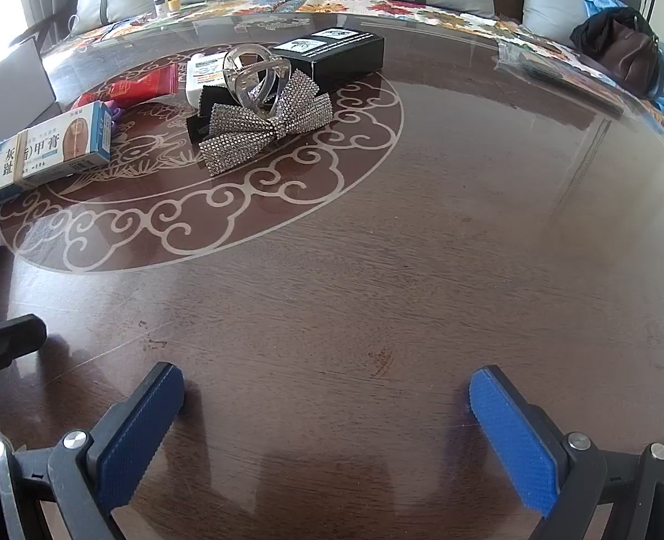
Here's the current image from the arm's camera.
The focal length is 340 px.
* **the black box at (336, 50) observed depth (cm):** 21.7
* **distance camera to the table at (430, 249) (cm):** 14.9
* **the sofa at (430, 9) z distance from camera (cm):** 81.4
